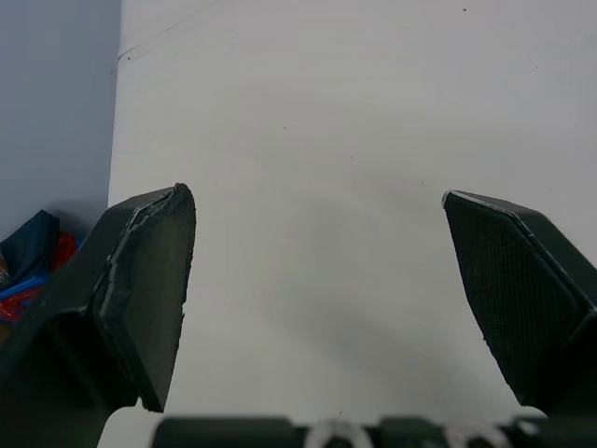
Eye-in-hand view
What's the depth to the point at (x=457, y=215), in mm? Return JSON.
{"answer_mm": 94}
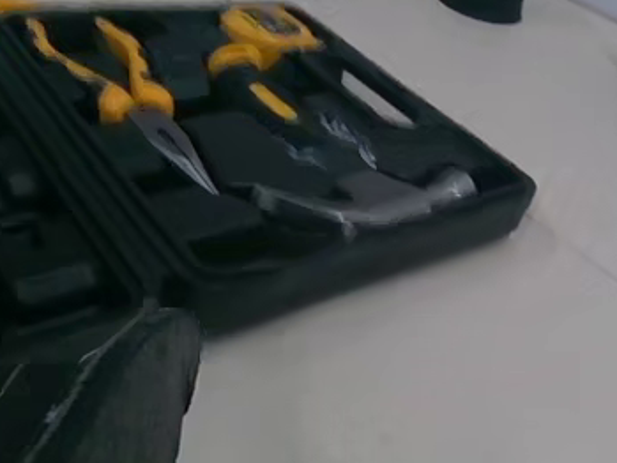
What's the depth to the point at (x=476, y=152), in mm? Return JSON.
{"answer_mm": 364}
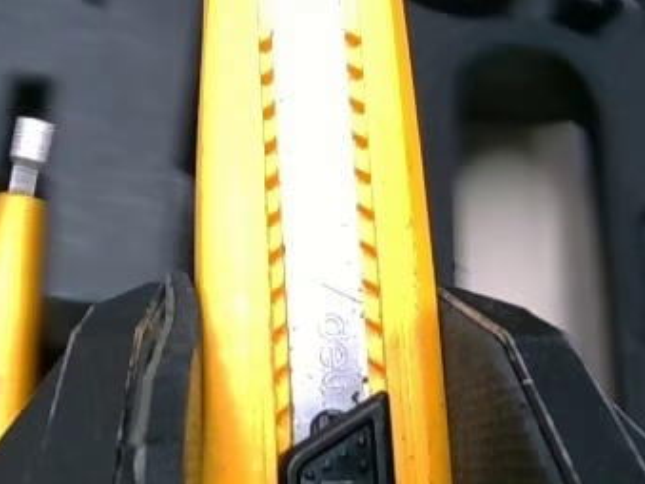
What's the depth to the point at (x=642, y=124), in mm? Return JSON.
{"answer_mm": 146}
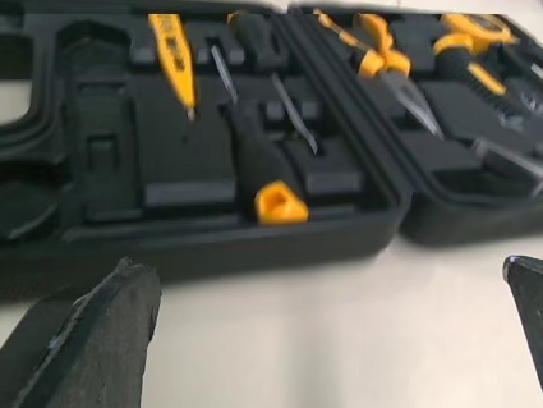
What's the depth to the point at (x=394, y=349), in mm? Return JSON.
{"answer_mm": 196}
